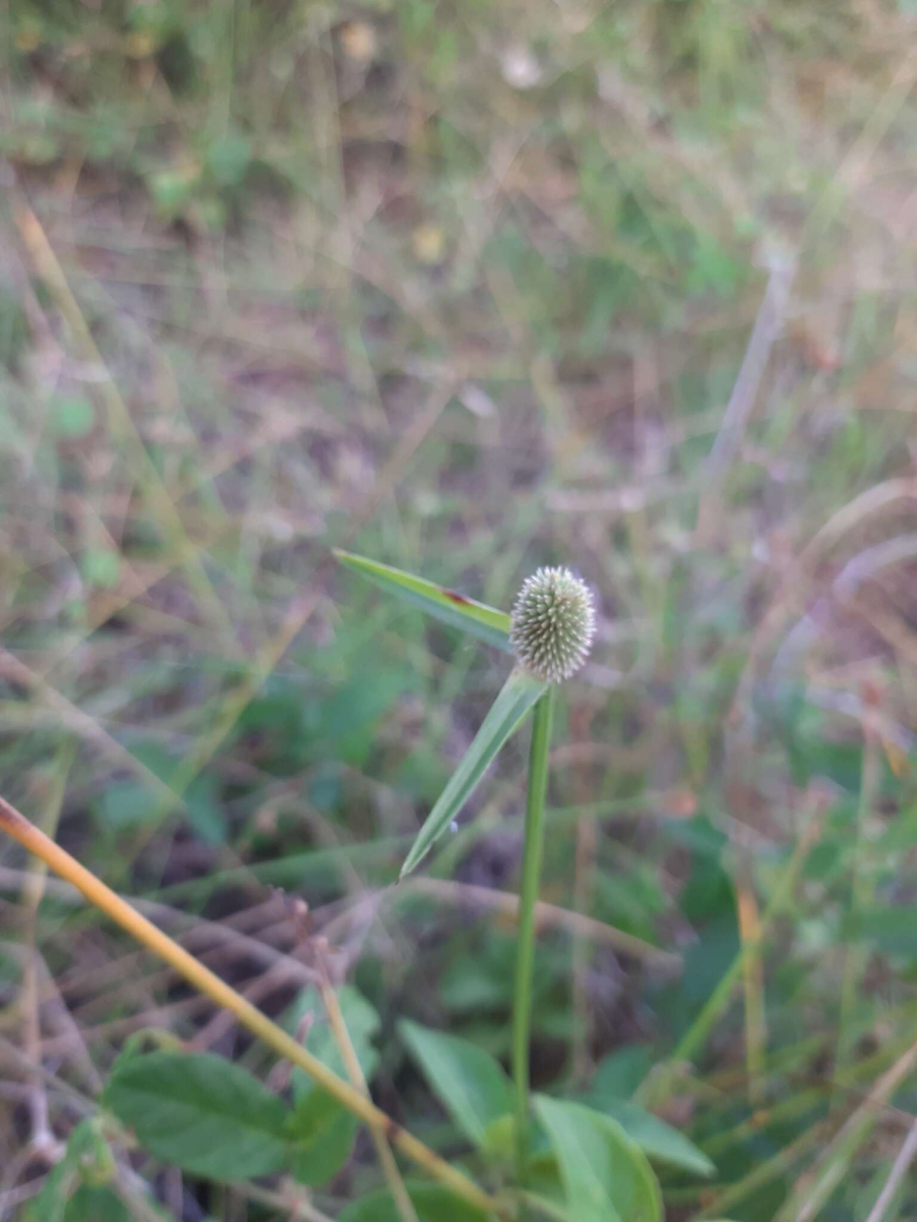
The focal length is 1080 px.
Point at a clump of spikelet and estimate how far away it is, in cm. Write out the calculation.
Location: (553, 625)
Edges: (548, 682), (556, 568)
Span in the image = sqrt((556 - 548)**2 + (682 - 568)**2) = 114 px
True span ~ 1.1 cm
Distance from the camera = focal length * true span / span in the image = 1080 * 1.1 / 114 = 10.4 cm
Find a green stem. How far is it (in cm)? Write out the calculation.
Location: (527, 929)
Edges: (520, 1185), (549, 687)
Span in the image = sqrt((549 - 520)**2 + (1185 - 687)**2) = 499 px
True span ~ 4.4 cm
Distance from the camera = focal length * true span / span in the image = 1080 * 4.4 / 499 = 9.5 cm
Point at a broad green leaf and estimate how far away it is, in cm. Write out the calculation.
Location: (477, 759)
Edges: (401, 876), (531, 676)
Span in the image = sqrt((531 - 401)**2 + (876 - 676)**2) = 239 px
True span ~ 1.9 cm
Distance from the camera = focal length * true span / span in the image = 1080 * 1.9 / 239 = 8.6 cm
